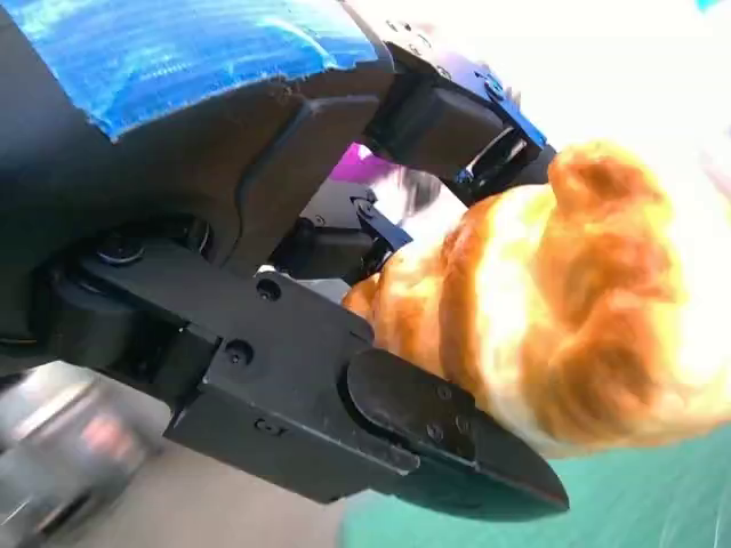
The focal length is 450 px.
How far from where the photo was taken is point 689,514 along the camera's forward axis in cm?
23.7

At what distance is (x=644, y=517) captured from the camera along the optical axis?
0.248 m

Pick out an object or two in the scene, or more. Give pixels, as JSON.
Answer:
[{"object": "roll", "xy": [571, 309]}]

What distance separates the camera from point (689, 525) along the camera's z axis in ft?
0.761

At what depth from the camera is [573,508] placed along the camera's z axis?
27.7cm

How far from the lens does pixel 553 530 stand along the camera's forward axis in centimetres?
27.1

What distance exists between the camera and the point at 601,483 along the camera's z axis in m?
0.283

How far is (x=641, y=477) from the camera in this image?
0.271 metres
